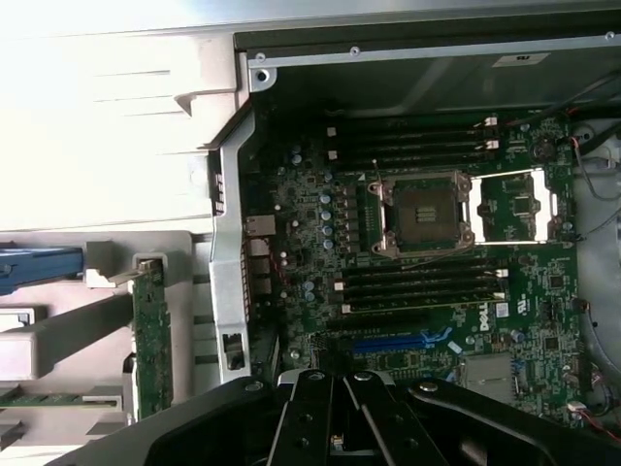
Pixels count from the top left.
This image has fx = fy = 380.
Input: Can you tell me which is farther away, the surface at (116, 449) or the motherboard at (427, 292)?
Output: motherboard at (427, 292)
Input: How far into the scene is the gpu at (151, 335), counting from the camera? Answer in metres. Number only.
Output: 0.313
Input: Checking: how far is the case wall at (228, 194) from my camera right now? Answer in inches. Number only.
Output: 8.5
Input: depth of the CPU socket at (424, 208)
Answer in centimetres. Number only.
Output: 35.0
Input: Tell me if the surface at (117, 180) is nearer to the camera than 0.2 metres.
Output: nope
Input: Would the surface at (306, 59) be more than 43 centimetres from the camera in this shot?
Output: nope
